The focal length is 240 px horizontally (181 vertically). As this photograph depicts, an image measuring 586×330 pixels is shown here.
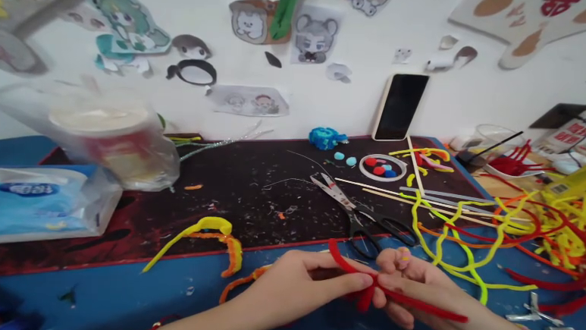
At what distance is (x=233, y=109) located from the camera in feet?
1.549

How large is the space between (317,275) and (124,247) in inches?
8.99

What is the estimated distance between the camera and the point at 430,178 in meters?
0.429

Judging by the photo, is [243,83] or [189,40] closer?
[189,40]

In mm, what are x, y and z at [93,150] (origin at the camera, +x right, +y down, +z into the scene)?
(-214, -19, 281)

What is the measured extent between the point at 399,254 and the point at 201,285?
217 millimetres

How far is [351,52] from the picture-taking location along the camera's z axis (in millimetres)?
413

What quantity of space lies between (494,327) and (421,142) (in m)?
0.463

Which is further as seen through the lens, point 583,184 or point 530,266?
point 583,184

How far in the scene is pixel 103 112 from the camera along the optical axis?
240 millimetres

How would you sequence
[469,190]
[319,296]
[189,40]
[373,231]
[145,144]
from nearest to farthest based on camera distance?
1. [319,296]
2. [145,144]
3. [373,231]
4. [189,40]
5. [469,190]

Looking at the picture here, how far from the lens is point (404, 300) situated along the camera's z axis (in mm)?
176

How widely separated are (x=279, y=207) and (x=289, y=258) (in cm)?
15.1

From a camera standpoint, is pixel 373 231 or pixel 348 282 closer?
pixel 348 282

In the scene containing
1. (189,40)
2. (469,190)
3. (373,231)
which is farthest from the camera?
(469,190)

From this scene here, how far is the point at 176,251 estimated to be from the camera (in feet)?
0.922

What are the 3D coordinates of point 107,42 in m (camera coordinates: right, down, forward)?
(-0.242, -0.210, 0.367)

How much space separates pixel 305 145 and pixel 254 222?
250 millimetres

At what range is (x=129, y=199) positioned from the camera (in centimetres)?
33.6

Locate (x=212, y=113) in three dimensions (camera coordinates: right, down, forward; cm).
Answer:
(-14.8, -12.4, 47.9)

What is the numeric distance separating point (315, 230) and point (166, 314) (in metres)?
0.197

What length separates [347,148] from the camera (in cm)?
48.7

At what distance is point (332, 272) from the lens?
0.720ft
